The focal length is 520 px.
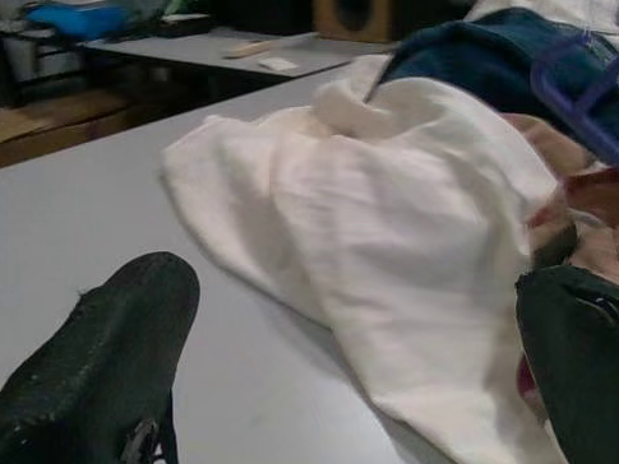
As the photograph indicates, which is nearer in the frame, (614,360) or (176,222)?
(614,360)

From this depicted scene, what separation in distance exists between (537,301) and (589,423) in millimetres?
23

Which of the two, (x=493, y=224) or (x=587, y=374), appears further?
(x=493, y=224)

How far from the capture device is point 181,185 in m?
0.49

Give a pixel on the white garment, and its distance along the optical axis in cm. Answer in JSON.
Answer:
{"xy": [414, 219], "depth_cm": 30.2}

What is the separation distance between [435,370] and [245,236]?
184mm

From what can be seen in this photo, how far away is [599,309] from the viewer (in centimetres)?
7.5

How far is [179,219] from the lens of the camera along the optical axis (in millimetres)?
458

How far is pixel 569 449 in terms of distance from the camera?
82 mm

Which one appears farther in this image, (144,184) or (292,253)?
(144,184)

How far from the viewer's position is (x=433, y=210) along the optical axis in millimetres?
301

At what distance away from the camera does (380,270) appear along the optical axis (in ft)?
0.99

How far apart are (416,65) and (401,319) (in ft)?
0.73

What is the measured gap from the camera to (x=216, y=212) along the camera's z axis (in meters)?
0.44

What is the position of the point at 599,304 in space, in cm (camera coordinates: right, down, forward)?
(4.3, 1.1, 7.6)

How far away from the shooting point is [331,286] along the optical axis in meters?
0.30

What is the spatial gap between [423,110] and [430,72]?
7.4 centimetres

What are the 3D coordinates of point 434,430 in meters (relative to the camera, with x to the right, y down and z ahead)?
(0.059, 0.094, 0.243)
